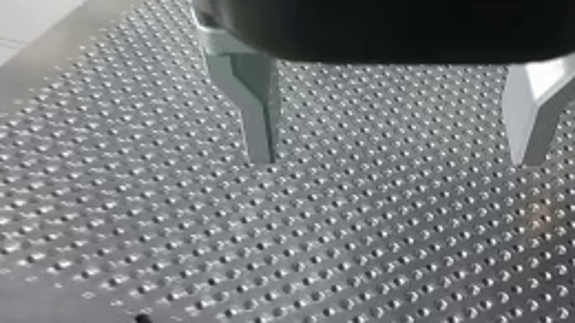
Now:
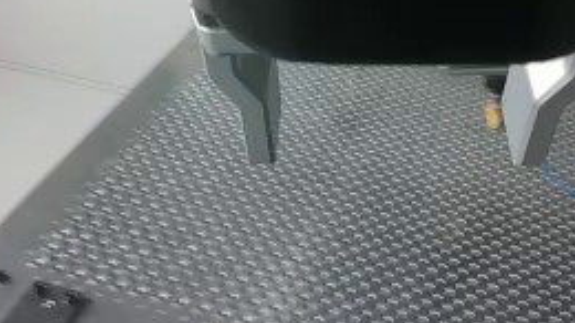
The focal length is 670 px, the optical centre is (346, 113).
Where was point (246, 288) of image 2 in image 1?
[179, 256]
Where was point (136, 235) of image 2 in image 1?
[37, 190]
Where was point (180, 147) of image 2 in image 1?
[112, 87]
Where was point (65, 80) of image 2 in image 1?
hidden
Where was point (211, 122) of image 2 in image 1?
[155, 60]
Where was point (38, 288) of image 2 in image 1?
out of view
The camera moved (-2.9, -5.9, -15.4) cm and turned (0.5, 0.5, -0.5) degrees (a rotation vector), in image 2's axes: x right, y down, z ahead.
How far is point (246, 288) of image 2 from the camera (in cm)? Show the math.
In image 1: (179, 256)
Lens distortion: small
With the camera's turn undone = (179, 256) rotated by (-0.5, -0.5, 0.5) degrees = (171, 261)
Disparity in x = 171 - 246 = -75 px
Pixels from centre = 171 - 346 = -175 px
Depth = (focal length * move right - pixels from centre * move ahead) / disparity = (670 * (-2.9) - (-175) * (-15.4)) / (-75) = (-1943 - 2695) / (-75) = -4638 / (-75) = 61.8 cm
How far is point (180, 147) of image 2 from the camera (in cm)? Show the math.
In image 1: (112, 87)
Lens distortion: small
With the camera's turn undone = (112, 87) rotated by (-0.5, -0.5, 0.5) degrees = (106, 91)
Disparity in x = 106 - 180 = -74 px
Pixels from centre = 106 - 346 = -240 px
Depth = (focal length * move right - pixels from centre * move ahead) / disparity = (670 * (-2.9) - (-240) * (-15.4)) / (-74) = (-1943 - 3696) / (-74) = -5639 / (-74) = 76.2 cm
